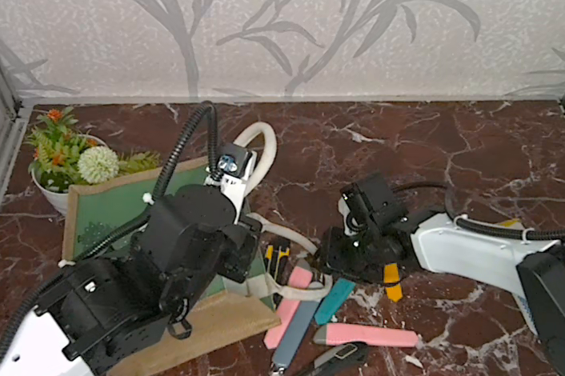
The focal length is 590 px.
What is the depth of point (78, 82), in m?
1.239
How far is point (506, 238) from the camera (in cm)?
59.7
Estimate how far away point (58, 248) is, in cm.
101.7
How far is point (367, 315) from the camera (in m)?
0.933
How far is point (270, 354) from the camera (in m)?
0.891
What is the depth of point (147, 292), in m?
0.505
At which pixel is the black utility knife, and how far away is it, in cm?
(330, 363), 87.1 cm
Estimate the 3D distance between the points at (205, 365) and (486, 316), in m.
0.448
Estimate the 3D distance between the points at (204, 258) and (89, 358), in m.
0.120
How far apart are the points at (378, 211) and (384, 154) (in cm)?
38.4
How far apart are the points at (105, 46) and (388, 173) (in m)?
0.608
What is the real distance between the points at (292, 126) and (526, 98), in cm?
51.6
